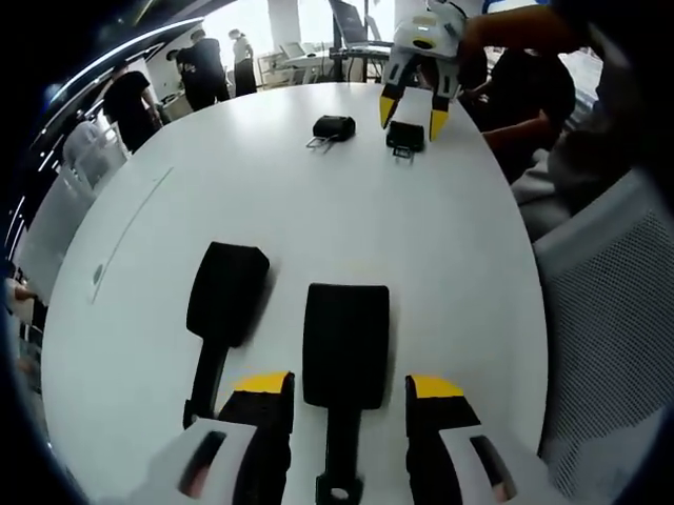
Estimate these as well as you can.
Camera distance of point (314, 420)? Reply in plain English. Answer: The depth is 118 millimeters.
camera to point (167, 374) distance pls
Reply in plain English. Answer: About 128 millimeters from the camera.
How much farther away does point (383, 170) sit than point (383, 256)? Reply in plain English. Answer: It's 52 millimeters farther away.
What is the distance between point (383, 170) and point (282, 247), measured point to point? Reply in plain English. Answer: approx 138 millimeters
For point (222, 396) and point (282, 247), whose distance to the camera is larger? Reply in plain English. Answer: I'd go with point (282, 247).
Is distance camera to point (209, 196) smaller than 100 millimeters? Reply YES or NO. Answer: NO
